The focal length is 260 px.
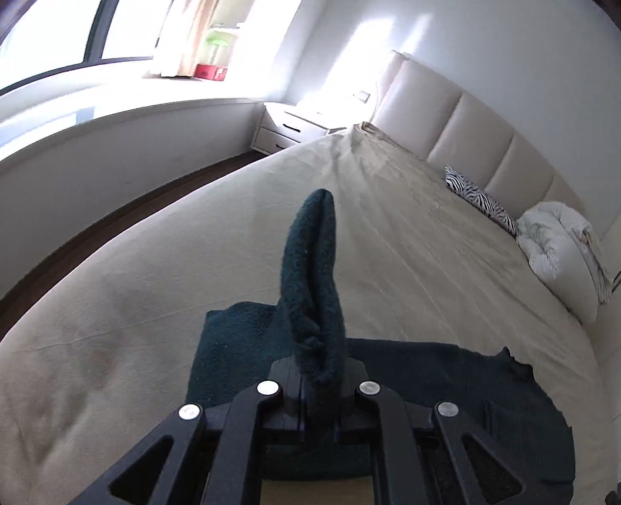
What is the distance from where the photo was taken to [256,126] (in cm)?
176.5

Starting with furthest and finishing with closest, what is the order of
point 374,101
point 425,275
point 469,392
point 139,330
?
point 374,101
point 425,275
point 469,392
point 139,330

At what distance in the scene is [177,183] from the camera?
4.456 feet

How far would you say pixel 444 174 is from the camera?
5.258 feet

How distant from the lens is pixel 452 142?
1510 millimetres

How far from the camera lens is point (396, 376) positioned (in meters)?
0.231

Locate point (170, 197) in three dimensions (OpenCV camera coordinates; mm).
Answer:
(-773, -316, 1268)

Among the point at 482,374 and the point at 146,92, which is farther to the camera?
the point at 146,92

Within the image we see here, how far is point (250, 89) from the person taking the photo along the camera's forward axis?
173.6 centimetres

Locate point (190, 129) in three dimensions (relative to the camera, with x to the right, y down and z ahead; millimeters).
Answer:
(-650, -681, 1200)

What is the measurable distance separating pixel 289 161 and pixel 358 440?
0.579m

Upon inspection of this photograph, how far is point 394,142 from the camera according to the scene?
161.4cm

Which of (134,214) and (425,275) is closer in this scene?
(425,275)

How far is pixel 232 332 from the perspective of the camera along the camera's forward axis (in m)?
0.199

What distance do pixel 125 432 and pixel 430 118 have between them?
200.7cm

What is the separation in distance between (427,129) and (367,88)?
0.576m

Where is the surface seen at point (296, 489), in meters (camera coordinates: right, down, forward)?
(-0.011, 0.169, 0.129)

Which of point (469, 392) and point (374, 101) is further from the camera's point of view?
point (374, 101)

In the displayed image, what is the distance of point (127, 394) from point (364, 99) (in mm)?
2132

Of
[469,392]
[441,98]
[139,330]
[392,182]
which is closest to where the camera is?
[139,330]

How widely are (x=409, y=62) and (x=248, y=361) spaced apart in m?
2.064

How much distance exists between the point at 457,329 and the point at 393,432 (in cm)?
36.3

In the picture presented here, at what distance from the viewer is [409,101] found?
151.7cm
